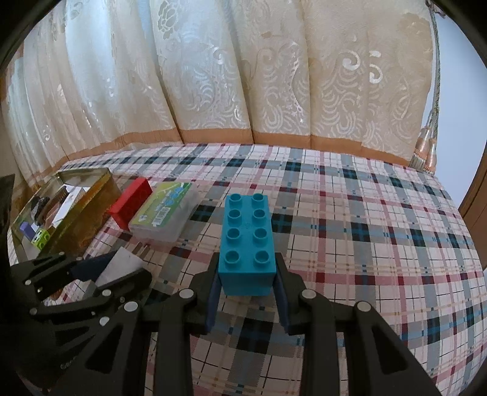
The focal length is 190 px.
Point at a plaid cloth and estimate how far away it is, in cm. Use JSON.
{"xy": [377, 233], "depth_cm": 16.0}
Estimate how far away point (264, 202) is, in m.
0.130
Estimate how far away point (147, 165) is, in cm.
30.1
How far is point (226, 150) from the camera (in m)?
0.306
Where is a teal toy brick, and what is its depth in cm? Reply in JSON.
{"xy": [247, 260], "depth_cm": 9.9}
